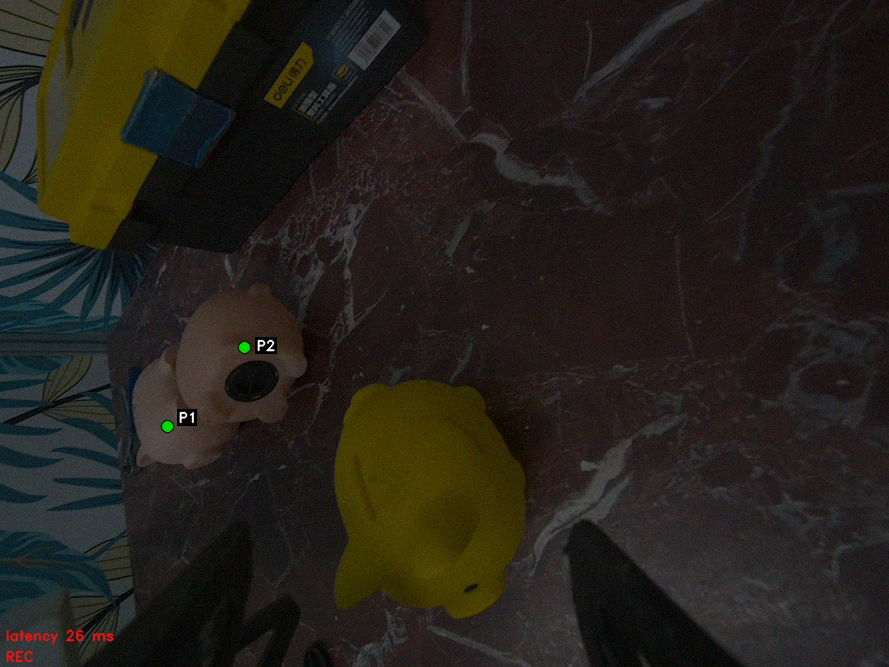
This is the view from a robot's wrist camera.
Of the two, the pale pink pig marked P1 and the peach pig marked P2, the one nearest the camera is the peach pig.
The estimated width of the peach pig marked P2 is 4.2 inches.
